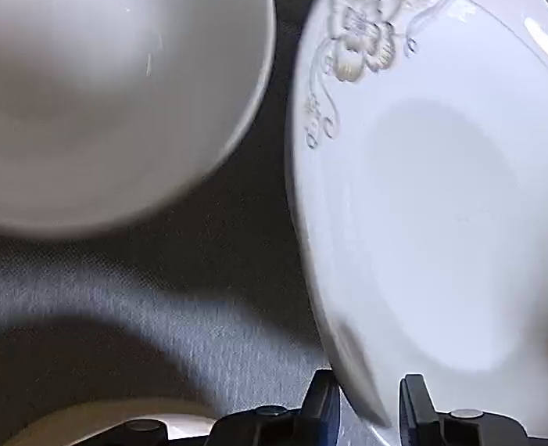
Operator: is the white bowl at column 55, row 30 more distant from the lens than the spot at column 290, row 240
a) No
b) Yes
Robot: a
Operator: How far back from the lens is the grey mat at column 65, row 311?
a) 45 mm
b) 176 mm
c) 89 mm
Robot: b
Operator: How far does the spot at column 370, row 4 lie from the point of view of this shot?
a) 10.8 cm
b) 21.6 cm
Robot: b
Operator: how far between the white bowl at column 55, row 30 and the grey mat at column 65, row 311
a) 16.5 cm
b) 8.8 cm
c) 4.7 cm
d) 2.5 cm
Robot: b
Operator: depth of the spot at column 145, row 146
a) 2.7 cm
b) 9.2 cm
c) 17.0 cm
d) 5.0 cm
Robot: c
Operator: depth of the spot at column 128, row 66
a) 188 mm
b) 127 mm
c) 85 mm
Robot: a
